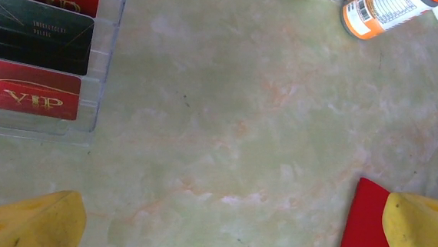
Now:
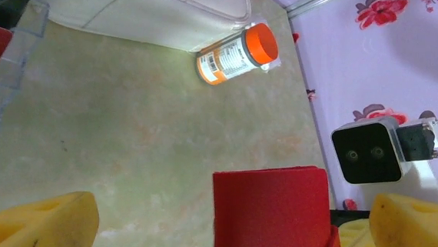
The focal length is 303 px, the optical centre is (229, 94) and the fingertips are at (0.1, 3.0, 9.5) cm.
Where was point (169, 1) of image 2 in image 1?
out of view
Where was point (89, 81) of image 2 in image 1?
[214, 34]
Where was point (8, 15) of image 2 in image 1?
out of view
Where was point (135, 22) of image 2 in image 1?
out of view
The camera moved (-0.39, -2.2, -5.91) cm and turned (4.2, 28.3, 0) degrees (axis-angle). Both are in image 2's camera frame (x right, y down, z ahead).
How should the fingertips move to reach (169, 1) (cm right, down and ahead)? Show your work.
Same point in image 1: out of view, so can't triangulate
Depth ≈ 29.0 cm
Right of the camera = (x − centre x) × depth / focal length = (169 − 229) × 29.0 / 303 = -5.7 cm
Down from the camera = (y − centre y) × depth / focal length = (1 − 94) × 29.0 / 303 = -8.9 cm
Offset = (right, down, depth) − fingertips = (-5.7, -8.9, 29.0) − (0.1, 3.0, 9.5) = (-5.8, -11.9, 19.5) cm
Between the fingers? no
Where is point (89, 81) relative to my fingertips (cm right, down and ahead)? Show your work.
Same point in image 1: (214, 34)
Lens distortion: small
Corrected for the turn = (214, 34) rotated by (-4.2, -28.3, 0) degrees = (47, 49)
Disparity in x = 47 − 89 = -42 px
Pixels from centre = 47 − 229 = -182 px
Depth = (focal length × move right − pixels from centre × move ahead) / disparity = (303 × (-0.39) − (-182) × (-5.91)) / (-42) = (-118.17 − 1075.62) / (-42) = -1193.79 / (-42) = 28.4 cm
Right of the camera = (x − centre x) × depth / focal length = (89 − 229) × 28.4 / 303 = -13.1 cm
Down from the camera = (y − centre y) × depth / focal length = (81 − 94) × 28.4 / 303 = -1.2 cm
Offset = (right, down, depth) − fingertips = (-13.1, -1.2, 28.4) − (0.1, 3.0, 9.5) = (-13.2, -4.2, 18.9) cm
Between the fingers? no
